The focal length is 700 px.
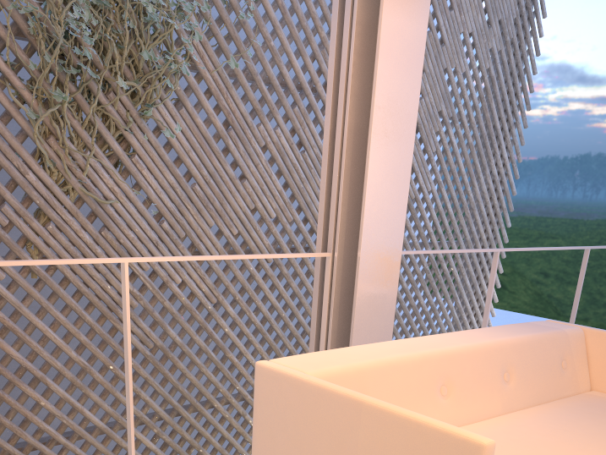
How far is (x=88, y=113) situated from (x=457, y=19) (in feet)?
8.55

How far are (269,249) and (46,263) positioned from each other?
2.43 metres

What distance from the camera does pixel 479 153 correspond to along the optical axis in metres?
5.20

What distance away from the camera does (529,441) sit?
4.21ft

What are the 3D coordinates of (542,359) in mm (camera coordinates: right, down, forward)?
(557, 295, 1628)

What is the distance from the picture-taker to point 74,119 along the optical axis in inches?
115

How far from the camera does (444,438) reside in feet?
3.01

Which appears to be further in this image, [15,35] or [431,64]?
[431,64]

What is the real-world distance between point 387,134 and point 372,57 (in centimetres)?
18

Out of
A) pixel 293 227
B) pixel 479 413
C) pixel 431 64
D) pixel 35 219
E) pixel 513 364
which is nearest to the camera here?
pixel 479 413

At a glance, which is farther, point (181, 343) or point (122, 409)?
point (122, 409)

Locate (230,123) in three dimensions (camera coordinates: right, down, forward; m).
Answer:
(-0.33, -0.44, 3.53)

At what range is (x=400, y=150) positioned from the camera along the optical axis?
1805 mm

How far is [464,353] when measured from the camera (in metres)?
1.45

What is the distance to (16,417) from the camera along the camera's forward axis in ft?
13.7

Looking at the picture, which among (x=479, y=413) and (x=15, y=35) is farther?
(x=15, y=35)

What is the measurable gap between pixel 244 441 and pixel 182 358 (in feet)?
2.31

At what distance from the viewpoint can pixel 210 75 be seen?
3412mm

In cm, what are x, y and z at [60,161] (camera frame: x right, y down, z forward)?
(-93, -24, 289)

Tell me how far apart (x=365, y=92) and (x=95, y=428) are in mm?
2044

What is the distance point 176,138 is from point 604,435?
2.38 metres

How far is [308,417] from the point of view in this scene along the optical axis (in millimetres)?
1125

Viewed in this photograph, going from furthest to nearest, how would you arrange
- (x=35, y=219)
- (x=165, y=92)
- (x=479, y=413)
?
(x=165, y=92), (x=35, y=219), (x=479, y=413)
